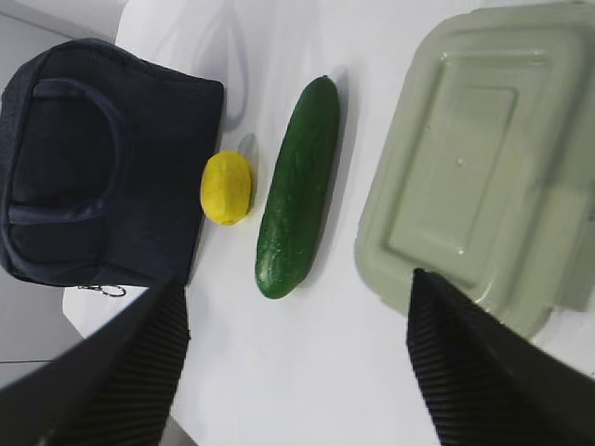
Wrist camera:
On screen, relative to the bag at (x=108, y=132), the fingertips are lower.
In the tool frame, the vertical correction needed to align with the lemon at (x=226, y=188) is 3.2 inches down.
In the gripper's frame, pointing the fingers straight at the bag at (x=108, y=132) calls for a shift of 6.2 inches to the left and 1.3 inches down.
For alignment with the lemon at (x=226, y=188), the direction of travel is left.
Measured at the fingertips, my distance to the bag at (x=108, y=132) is 13.2 inches.
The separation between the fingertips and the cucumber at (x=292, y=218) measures 8.4 inches.
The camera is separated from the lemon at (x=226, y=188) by 16.1 inches.
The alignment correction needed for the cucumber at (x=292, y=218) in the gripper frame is 0.1 inches to the right and 2.9 inches down.
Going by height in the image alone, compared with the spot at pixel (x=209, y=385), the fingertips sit higher.
